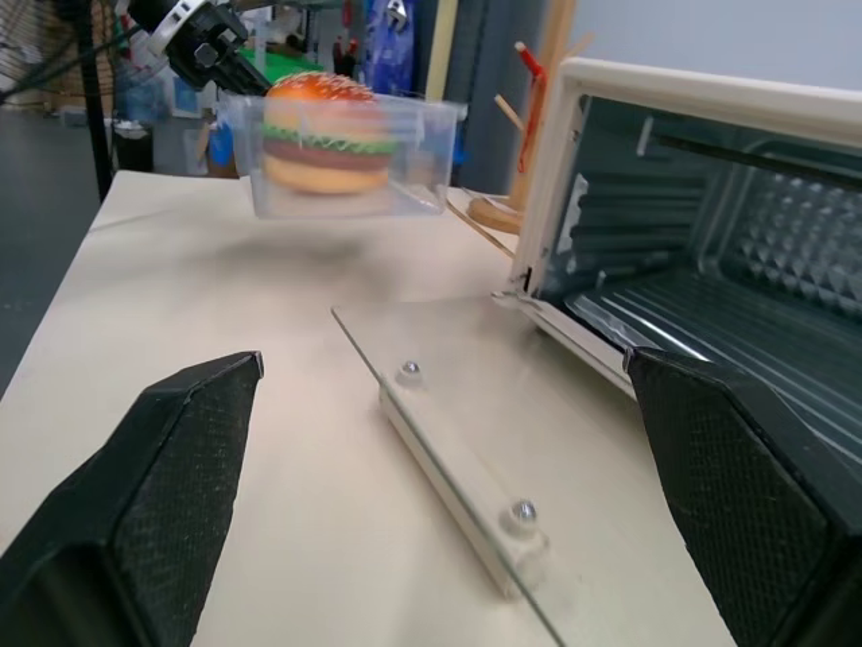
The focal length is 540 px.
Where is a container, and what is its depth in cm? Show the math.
Pixel: (364, 161)
Endpoints: (238, 158), (452, 156)
Size in the image = √((452 - 238)² + (158 - 156)²) = 214 px
True size ≈ 15.2 cm
Depth = focal length · true size / size in the image = 540 · 15.2 / 214 = 38.4 cm
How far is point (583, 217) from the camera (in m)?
0.372
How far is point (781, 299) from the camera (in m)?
0.425
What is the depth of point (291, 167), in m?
0.362
